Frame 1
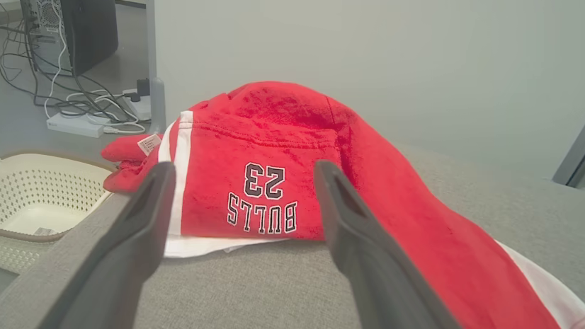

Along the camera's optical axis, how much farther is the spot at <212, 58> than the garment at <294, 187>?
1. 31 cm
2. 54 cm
2. 54 cm
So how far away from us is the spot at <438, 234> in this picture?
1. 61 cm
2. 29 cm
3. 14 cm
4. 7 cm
2. 29 cm
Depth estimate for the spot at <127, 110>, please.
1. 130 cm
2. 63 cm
1. 130 cm
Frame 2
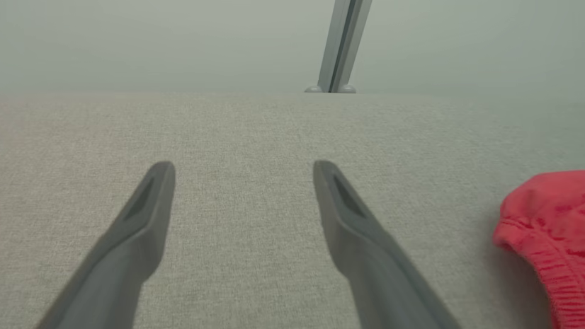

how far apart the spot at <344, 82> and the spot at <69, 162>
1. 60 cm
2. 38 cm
1. 60 cm
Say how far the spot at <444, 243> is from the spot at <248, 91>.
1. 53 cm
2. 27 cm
1. 53 cm
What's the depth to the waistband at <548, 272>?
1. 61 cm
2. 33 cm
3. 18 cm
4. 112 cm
3. 18 cm
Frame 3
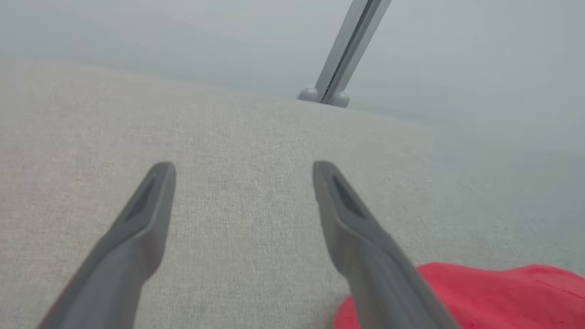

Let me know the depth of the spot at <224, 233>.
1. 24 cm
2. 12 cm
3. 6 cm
1. 24 cm
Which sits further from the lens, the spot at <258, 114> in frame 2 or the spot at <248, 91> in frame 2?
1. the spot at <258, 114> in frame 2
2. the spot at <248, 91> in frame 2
2. the spot at <248, 91> in frame 2
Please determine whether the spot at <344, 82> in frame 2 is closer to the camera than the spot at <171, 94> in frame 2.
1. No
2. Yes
1. No
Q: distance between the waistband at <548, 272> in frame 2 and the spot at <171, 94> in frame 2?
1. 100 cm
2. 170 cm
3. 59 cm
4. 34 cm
4. 34 cm
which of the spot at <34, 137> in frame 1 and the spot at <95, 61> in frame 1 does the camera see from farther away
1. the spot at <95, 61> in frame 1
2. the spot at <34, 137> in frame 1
1. the spot at <95, 61> in frame 1
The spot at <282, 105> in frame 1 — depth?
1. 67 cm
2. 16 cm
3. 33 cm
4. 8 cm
3. 33 cm
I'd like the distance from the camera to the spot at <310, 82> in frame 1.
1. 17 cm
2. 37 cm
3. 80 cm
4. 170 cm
3. 80 cm
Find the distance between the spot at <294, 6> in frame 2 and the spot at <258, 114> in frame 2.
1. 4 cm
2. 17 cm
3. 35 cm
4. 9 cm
3. 35 cm
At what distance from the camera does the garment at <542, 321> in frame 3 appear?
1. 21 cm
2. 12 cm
1. 21 cm
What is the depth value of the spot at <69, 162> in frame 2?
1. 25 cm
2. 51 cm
1. 25 cm
